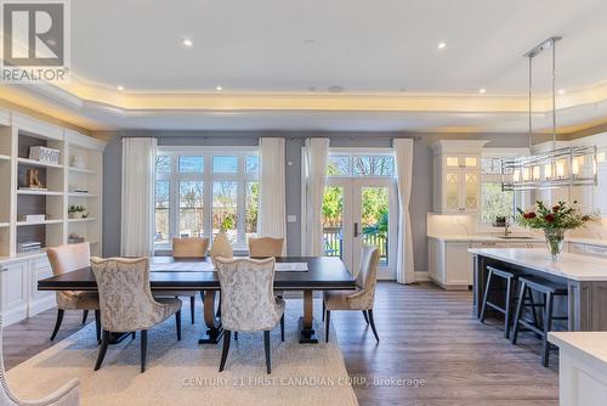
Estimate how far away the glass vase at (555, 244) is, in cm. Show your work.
Edge pixels: (553, 228), (553, 260)
Physical size ≈ 32.3 cm
Size in the image = 260 − 228 = 32 px
Focal length ≈ 340 px
Distance from the camera = focal length × physical size / size in the image = 340 × 32.3 / 32 = 343.2 cm
